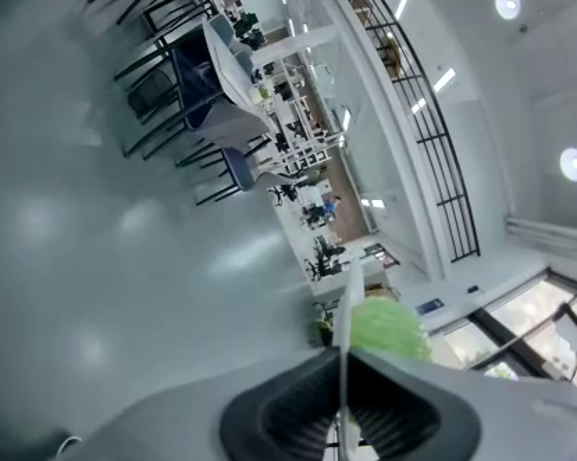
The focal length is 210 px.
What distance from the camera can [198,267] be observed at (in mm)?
1666

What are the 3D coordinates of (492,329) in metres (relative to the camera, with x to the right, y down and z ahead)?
(3.095, 1.541, 2.055)

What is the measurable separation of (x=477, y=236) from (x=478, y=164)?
1.637 m

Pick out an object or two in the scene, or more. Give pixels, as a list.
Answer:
- dish (346,339)
- vegetable (385,327)

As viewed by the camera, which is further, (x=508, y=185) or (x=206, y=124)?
(x=508, y=185)

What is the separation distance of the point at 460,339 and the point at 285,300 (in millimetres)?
2989

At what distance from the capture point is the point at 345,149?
566.1 centimetres

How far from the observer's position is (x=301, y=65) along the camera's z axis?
13.171 ft

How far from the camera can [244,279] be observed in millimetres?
2243

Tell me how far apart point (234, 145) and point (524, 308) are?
4822 millimetres

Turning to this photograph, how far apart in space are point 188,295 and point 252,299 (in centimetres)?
89.9

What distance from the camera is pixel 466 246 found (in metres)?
3.574

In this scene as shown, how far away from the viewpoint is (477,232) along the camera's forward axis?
346.1cm

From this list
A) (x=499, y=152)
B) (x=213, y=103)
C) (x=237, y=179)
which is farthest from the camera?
(x=499, y=152)

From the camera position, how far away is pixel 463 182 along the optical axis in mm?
3367

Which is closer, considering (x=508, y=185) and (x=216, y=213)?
(x=216, y=213)

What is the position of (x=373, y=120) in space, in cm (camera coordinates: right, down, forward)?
(163.8, -231.6, 381.8)

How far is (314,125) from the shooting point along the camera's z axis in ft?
12.656
